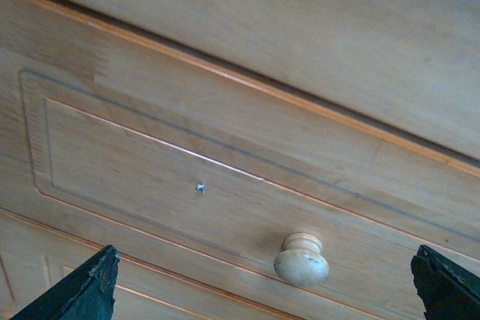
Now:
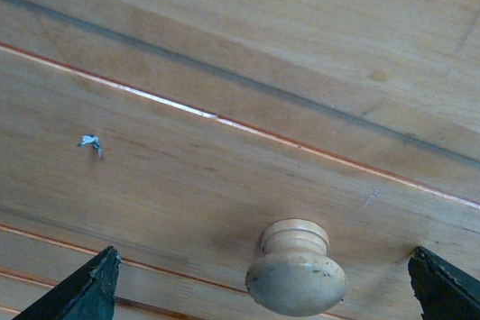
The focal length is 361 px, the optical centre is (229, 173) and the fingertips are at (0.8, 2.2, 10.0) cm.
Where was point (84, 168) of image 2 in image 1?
[192, 198]
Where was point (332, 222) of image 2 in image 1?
[323, 235]
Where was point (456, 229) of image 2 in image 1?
[392, 244]
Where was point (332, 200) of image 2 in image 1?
[322, 223]
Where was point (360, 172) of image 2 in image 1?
[336, 210]
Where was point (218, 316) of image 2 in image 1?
[253, 295]
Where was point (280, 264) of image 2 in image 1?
[292, 254]
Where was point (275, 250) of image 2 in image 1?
[290, 248]
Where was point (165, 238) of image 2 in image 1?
[228, 240]
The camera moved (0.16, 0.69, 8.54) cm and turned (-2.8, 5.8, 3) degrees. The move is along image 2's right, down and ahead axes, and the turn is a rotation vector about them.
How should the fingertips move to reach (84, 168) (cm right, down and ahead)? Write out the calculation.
Match in image 1: (192, 198)
Lens distortion: small
Corrected for the turn = (192, 198) rotated by (2.8, -5.8, -3) degrees = (156, 183)
Shift in x = 156 - 84 = 72 px
Pixels from centre = 156 - 229 = -73 px
Depth = (focal length · move right - pixels from centre · move ahead) / shift = (361 · 0.16 - (-73) · 8.54) / 72 = (57.76 - (-623.42)) / 72 = 681.18 / 72 = 9.5 cm
Right of the camera = (x - centre x) · depth / focal length = (84 - 229) · 9.5 / 361 = -3.8 cm
Down from the camera = (y - centre y) · depth / focal length = (168 - 173) · 9.5 / 361 = -0.1 cm
From the fingertips = (right, down, depth) - fingertips = (-3.8, -0.1, 9.5) - (0.8, 2.2, 10.0) = (-4.6, -2.3, -0.5) cm
Is that point where the fingertips would close? no
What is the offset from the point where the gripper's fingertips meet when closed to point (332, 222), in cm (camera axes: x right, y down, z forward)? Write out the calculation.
Match in image 1: (323, 235)
Lens distortion: small
Corrected for the turn = (323, 235) rotated by (2.8, -5.8, -3) degrees = (287, 212)
Shift in x = 287 - 332 = -45 px
Pixels from centre = 287 - 229 = 58 px
Depth = (focal length · move right - pixels from centre · move ahead) / shift = (361 · 0.16 - 58 · 8.54) / (-45) = (57.76 - 495.32) / (-45) = -437.56 / (-45) = 9.7 cm
Right of the camera = (x - centre x) · depth / focal length = (332 - 229) · 9.7 / 361 = 2.8 cm
Down from the camera = (y - centre y) · depth / focal length = (222 - 173) · 9.7 / 361 = 1.3 cm
From the fingertips = (right, down, depth) - fingertips = (2.8, 1.3, 9.7) - (0.8, 2.2, 10.0) = (2.0, -0.9, -0.3) cm
Is that point where the fingertips would close? maybe
